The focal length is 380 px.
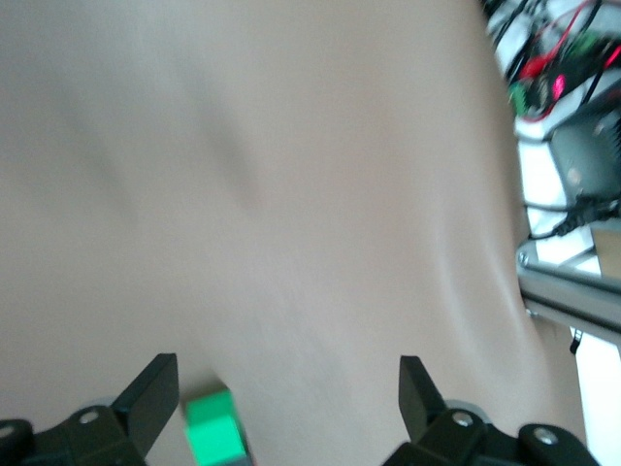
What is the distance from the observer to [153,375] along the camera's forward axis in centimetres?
13.0

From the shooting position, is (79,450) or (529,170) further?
(529,170)

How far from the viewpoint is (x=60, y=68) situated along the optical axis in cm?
25.1

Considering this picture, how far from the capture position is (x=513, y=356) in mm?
407

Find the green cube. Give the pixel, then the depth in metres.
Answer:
(214, 431), 0.290 metres

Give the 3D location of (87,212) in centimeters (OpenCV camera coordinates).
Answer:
(-16.2, -1.8, 26.8)

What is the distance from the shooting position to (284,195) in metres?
0.313

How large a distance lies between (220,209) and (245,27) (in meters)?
0.139

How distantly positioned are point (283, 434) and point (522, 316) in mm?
277

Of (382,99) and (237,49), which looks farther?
(382,99)

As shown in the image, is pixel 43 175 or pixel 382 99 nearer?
pixel 43 175

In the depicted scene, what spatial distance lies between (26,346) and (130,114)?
0.183 metres

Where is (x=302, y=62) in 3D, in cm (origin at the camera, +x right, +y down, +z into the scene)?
(-0.9, -14.0, 30.1)

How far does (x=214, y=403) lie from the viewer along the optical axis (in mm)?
308

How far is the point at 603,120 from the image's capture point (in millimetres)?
364

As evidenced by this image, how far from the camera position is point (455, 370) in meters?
0.388

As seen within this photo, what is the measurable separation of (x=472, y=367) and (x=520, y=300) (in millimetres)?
89

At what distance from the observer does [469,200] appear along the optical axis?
36.7 cm
